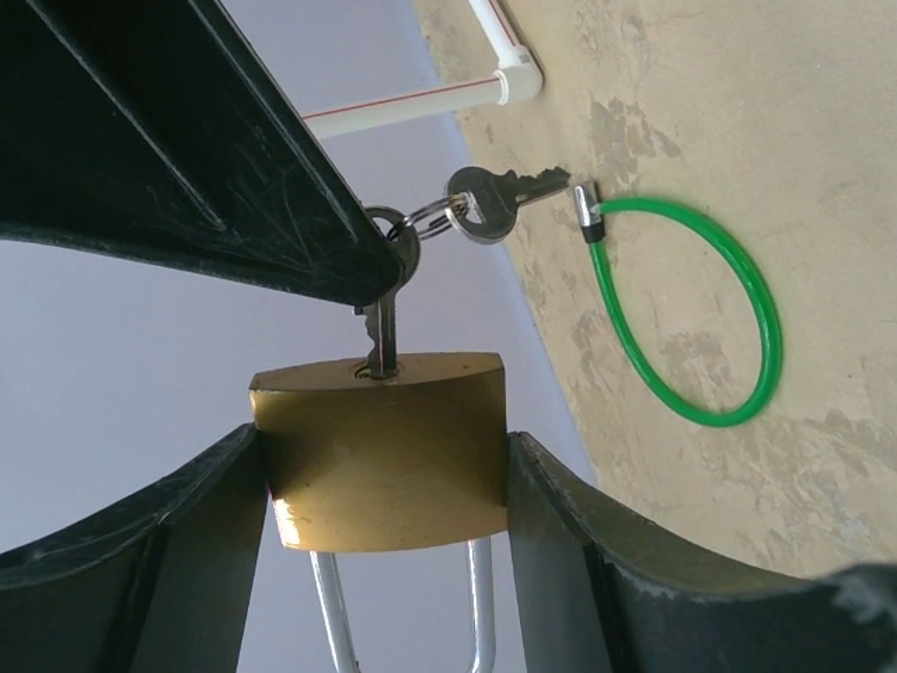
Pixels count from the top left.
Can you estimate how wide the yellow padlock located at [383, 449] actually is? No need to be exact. A gripper closing on the yellow padlock located at [383, 449] needs an opening of about 0.04 metres.
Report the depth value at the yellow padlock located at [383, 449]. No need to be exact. The photo places the yellow padlock located at [383, 449] at a depth of 0.13 metres.
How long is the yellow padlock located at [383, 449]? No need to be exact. The longest measurement of the yellow padlock located at [383, 449] is around 0.05 metres.
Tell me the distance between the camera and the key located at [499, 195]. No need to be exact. The distance between the lens and the key located at [499, 195] is 0.14 metres.
